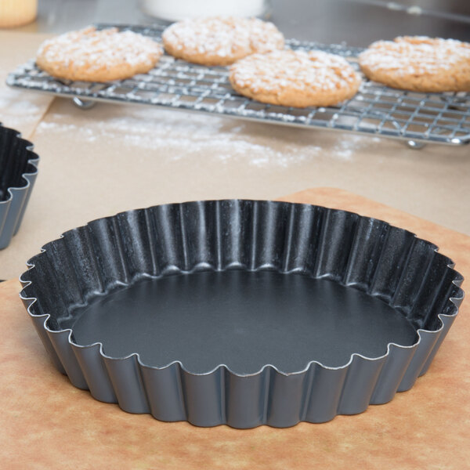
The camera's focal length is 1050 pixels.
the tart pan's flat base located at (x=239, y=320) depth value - 0.464 m
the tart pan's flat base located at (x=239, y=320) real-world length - 0.154 m
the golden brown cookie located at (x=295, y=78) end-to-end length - 0.089 m
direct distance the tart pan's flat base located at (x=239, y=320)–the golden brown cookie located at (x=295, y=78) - 0.291 m
